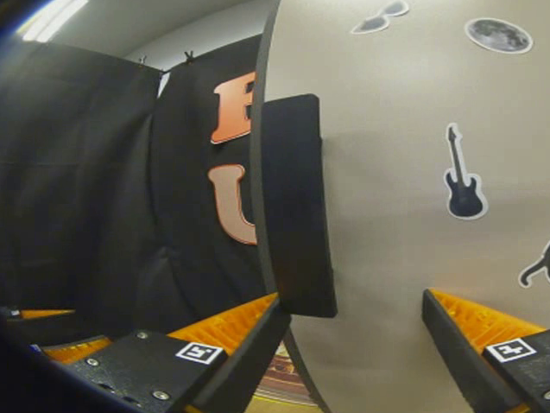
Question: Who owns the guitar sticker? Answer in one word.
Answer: Unknown

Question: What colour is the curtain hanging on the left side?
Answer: Black

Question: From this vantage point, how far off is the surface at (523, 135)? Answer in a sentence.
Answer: The z-distance from the camera to the surface at (523, 135) is 0.097 m.

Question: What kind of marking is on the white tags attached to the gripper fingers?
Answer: Black-and-white square marker patterns

